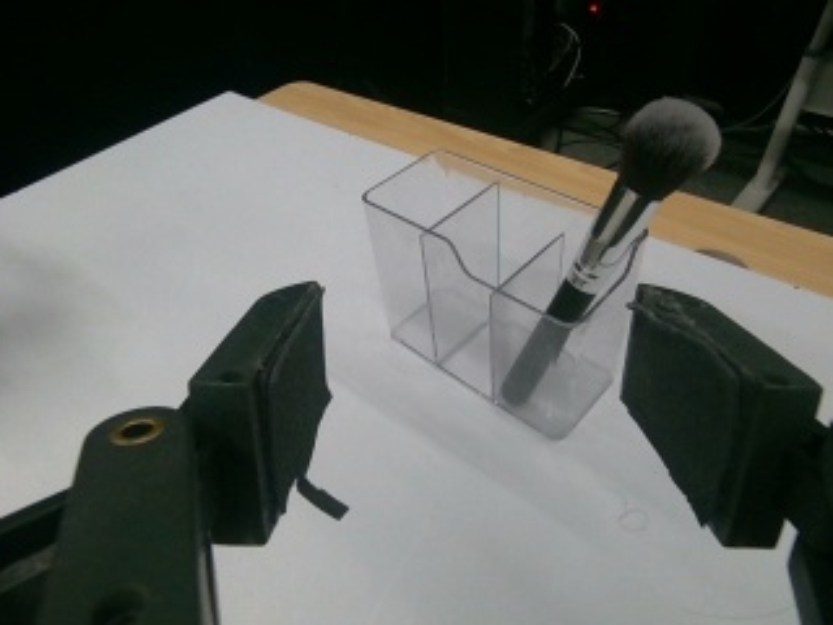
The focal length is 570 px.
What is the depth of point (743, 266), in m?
0.40
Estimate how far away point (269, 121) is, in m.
0.59
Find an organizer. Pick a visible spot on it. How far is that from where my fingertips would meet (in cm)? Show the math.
Where the fingertips would meet: at (475, 345), depth ≈ 11.2 cm
Organizer: at (472, 227), depth ≈ 29.4 cm
Forward = object depth - fingertip depth = 29.4 - 11.2 = 18.2 cm
Right of the fingertips ≈ 1.3 cm
Down from the fingertips ≈ -5.0 cm
Straight-line distance = √(forward² + right² + down²) = √(18.2² + 1.3² + (-5.0)²) = 18.9 cm
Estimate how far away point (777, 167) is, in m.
1.51
